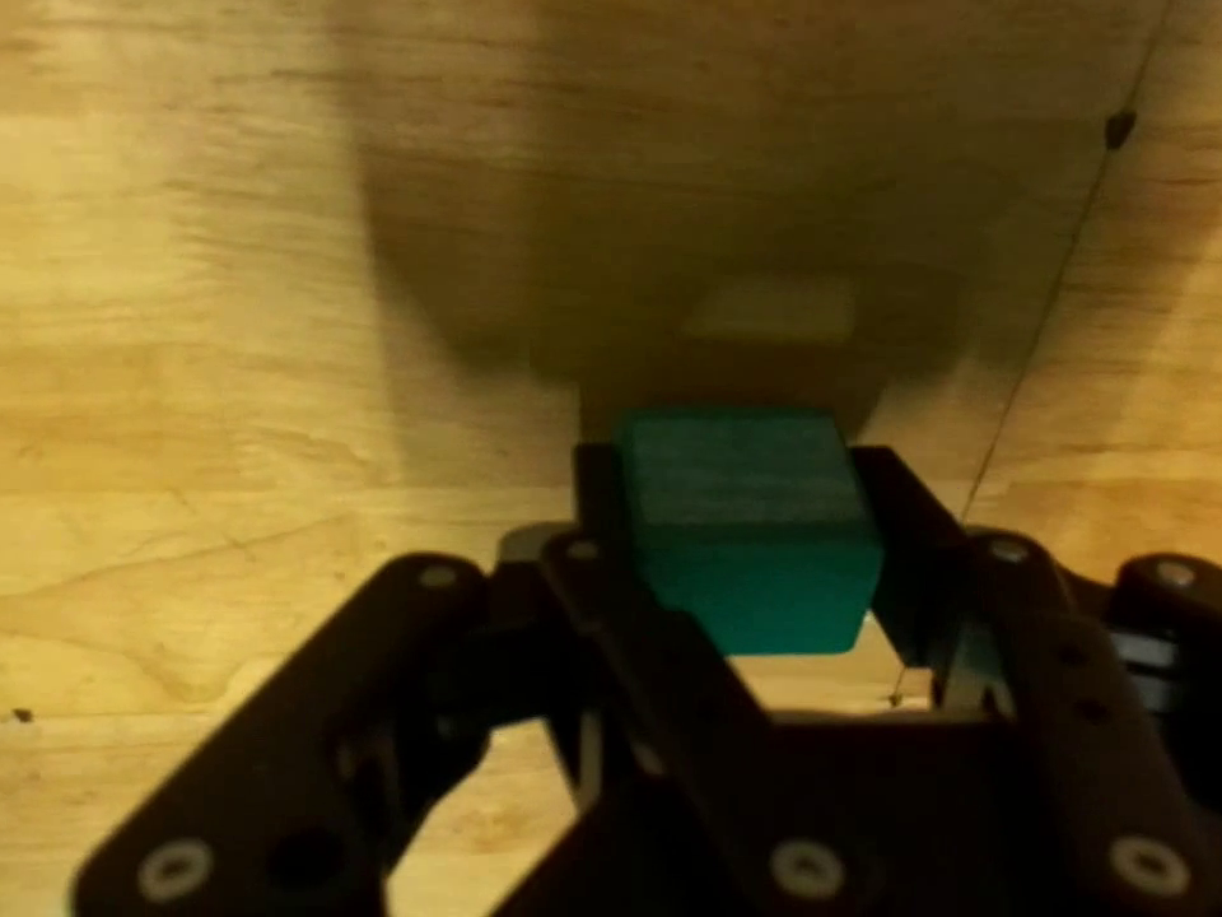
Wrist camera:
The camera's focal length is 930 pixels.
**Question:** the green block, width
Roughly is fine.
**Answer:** 4 cm

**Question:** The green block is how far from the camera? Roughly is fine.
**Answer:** 13 cm

